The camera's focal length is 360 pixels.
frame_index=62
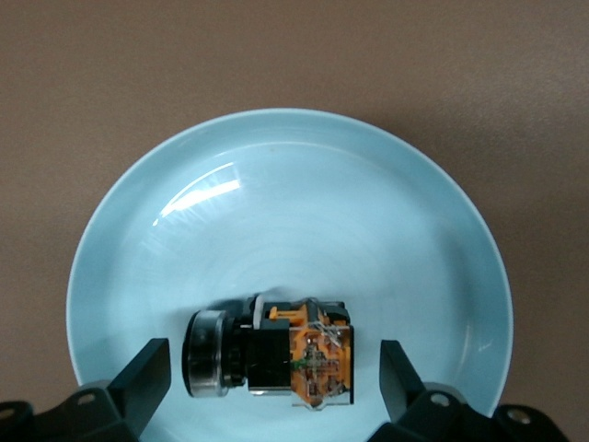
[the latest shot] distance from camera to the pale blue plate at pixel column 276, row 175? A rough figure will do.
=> Roughly 15 cm.
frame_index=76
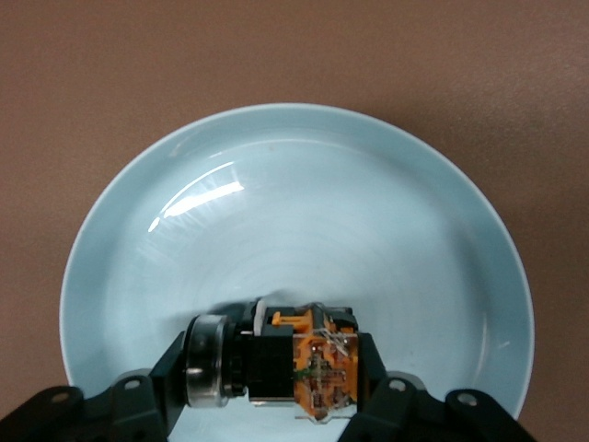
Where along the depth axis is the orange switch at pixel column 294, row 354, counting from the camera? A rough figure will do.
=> Roughly 13 cm.
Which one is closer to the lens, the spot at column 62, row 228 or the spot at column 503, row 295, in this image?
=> The spot at column 503, row 295.
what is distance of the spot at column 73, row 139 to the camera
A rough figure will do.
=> Roughly 15 cm.
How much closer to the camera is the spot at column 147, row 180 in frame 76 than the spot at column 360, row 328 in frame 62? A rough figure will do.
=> 2 cm.
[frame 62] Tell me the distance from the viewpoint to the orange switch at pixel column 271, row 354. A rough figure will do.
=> Roughly 14 cm.
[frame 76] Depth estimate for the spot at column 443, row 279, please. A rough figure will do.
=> Roughly 14 cm.
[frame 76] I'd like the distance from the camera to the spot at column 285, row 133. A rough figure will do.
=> Roughly 13 cm.
